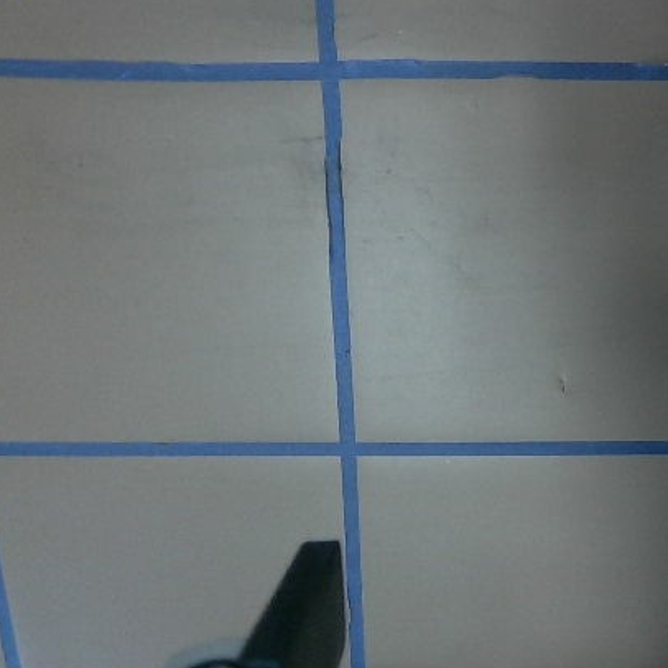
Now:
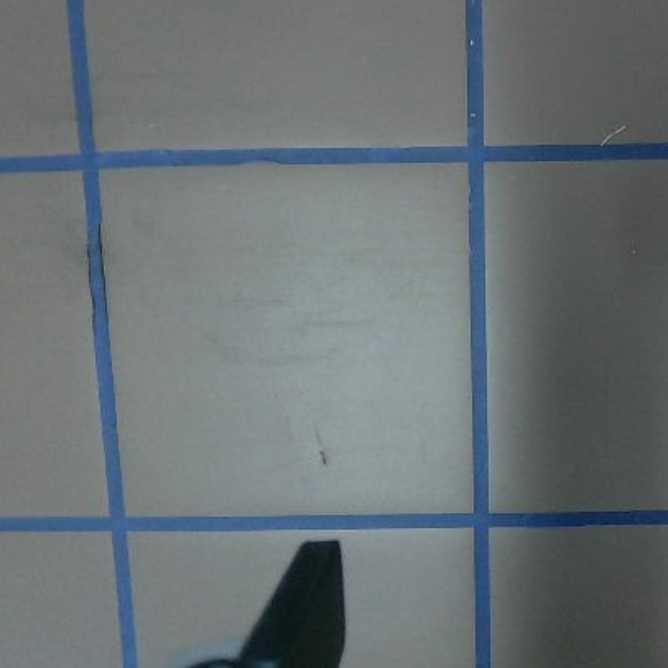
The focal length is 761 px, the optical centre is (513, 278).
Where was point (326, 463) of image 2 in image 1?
[564, 389]
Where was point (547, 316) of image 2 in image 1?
out of view
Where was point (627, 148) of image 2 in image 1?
out of view
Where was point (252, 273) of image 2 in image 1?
[500, 196]
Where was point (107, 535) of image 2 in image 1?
[336, 460]
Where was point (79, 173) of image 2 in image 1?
[318, 83]
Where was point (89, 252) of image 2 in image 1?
[327, 169]
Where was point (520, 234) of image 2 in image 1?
out of view
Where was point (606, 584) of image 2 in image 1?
out of view
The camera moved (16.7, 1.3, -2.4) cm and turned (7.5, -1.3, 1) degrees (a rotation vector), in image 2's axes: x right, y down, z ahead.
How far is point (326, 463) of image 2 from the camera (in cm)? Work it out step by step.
In image 1: (564, 389)
Lens distortion: small
With the camera's turn undone = (564, 389) rotated by (-7.5, 1.3, -1) degrees = (586, 493)
Disparity in x = 586 − 326 = 260 px
Pixels from centre = 586 − 513 = 73 px
Depth = (focal length × move right − pixels from centre × move ahead) / disparity = (761 × 16.7 − 73 × (-2.4)) / 260 = (12708.7 − (-175.2)) / 260 = 12883.9 / 260 = 49.6 cm
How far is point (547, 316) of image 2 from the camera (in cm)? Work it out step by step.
In image 1: out of view, so can't triangulate
Depth by eye ≈ 48.3 cm
